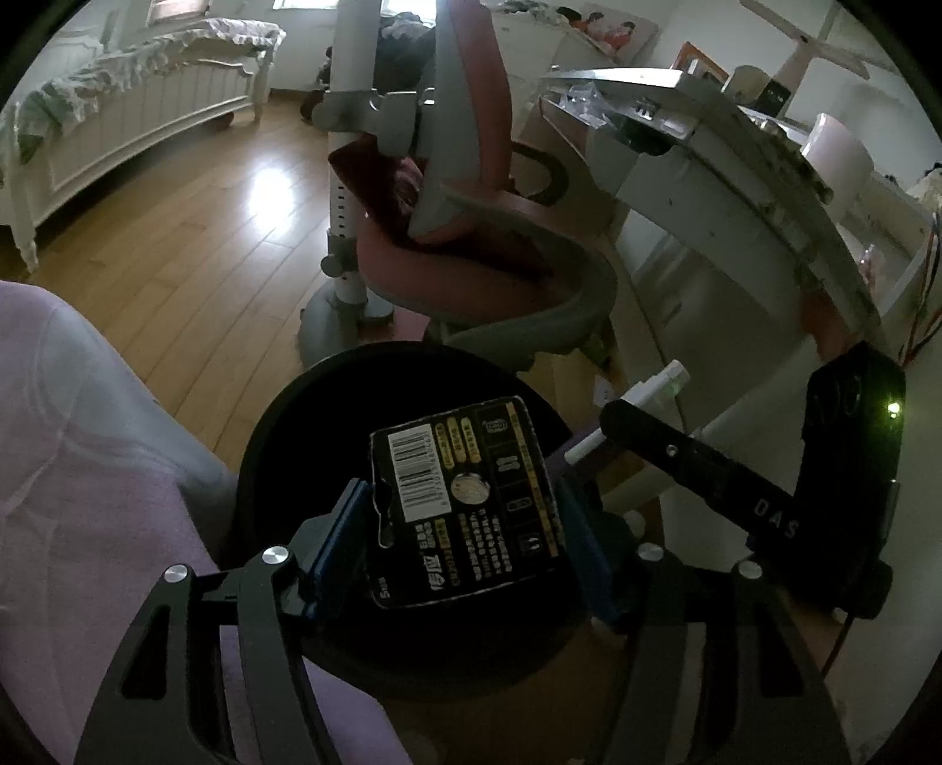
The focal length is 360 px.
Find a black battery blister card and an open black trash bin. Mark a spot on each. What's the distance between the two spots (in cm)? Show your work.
Black battery blister card: pixel (464, 501), depth ~ 11.0 cm
Open black trash bin: pixel (294, 424), depth ~ 23.9 cm
Offset across the image ~ 12.2 cm
Depth offset = 23.9 - 11.0 = 12.9 cm
Distance = sqrt(offset across the image**2 + depth offset**2) = sqrt(12.2**2 + 12.9**2) = 17.8 cm
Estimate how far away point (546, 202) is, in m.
0.77
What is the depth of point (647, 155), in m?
0.24
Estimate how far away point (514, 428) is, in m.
0.12
